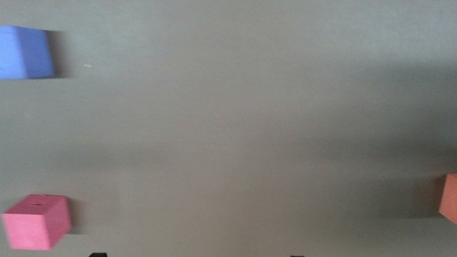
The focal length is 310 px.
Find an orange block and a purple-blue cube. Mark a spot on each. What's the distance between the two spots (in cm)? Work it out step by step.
Orange block: pixel (454, 208), depth: about 41.7 cm
Purple-blue cube: pixel (5, 52), depth: about 35.4 cm
Gap across the image: about 60.3 cm
Depth gap = 41.7 - 35.4 = 6.3 cm
Straight-line distance = sqrt(gap across the image^2 + depth gap^2) = sqrt(60.3^2 + 6.3^2) = 60.6 cm
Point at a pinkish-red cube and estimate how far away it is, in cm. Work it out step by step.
Location: (35, 224)
Edges: (36, 194), (36, 249)
Span in pixels = 249 - 194 = 55 px
Physical span: about 8.2 cm
Depth = focal length * physical span / span in pixels = 310 * 8.2 / 55 = 46.2 cm
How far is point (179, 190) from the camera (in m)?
0.46
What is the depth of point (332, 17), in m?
0.37
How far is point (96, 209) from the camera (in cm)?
48.2
